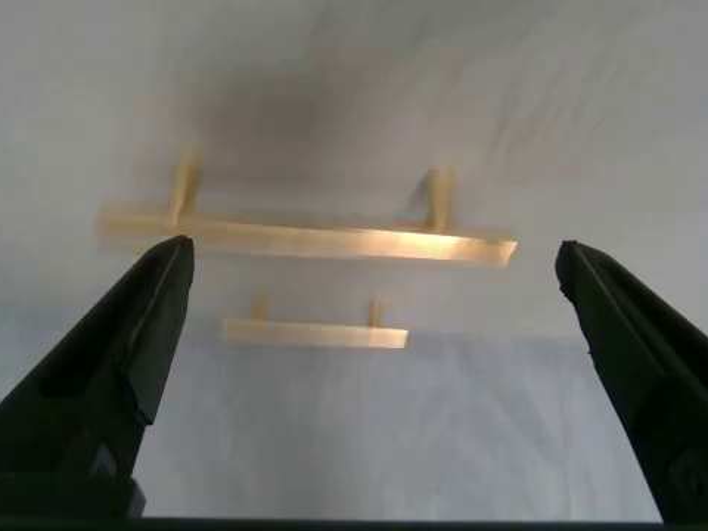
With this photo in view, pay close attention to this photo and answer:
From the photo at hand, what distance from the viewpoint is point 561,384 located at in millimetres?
576

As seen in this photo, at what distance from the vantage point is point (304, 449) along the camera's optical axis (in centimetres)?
54.3

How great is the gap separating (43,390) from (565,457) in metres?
0.59

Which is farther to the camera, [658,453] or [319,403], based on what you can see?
[319,403]

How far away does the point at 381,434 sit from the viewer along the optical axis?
0.55 meters

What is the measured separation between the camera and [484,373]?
57.5 cm

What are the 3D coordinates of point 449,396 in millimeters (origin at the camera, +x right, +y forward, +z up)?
(111, 565, -153)

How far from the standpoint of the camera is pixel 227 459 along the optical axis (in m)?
0.54

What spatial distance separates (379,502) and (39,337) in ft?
1.47

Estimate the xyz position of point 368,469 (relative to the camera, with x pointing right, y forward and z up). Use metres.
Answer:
(0.016, 0.538, -0.229)

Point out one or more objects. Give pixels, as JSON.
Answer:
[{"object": "bottom handle", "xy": [316, 332]}]

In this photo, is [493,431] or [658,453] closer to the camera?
[658,453]

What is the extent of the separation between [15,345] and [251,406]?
0.30 metres

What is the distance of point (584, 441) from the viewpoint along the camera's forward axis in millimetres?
558

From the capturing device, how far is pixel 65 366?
0.275ft

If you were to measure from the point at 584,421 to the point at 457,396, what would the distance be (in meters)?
0.15

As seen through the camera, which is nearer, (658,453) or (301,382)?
(658,453)

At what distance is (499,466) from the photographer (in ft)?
1.79
